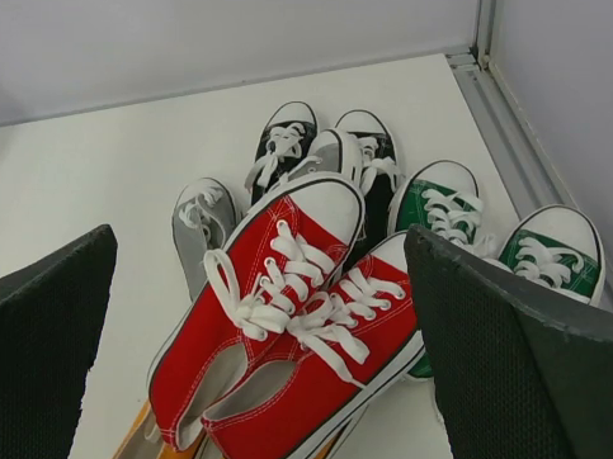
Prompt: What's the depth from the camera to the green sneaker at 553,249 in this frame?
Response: 466 mm.

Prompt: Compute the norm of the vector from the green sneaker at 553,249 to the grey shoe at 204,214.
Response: 349 mm.

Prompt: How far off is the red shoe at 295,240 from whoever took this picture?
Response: 407 mm.

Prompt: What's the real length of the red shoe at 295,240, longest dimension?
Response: 238 mm.

